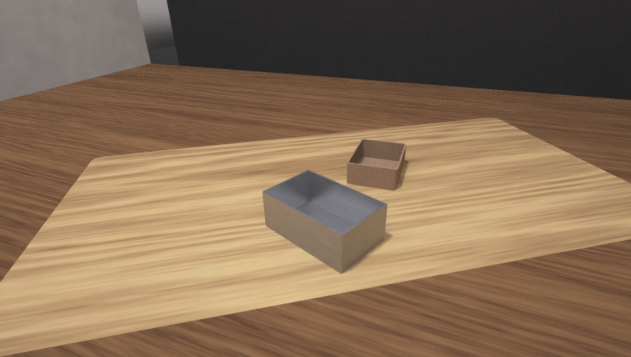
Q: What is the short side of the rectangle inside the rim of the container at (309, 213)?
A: 0.048 m
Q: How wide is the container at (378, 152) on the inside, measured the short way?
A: 0.046 m
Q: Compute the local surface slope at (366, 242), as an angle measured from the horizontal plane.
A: 90 degrees
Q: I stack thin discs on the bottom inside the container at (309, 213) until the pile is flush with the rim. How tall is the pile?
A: 0.032 m
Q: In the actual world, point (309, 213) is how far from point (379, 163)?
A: 0.120 m
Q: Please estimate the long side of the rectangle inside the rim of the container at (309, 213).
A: 0.079 m
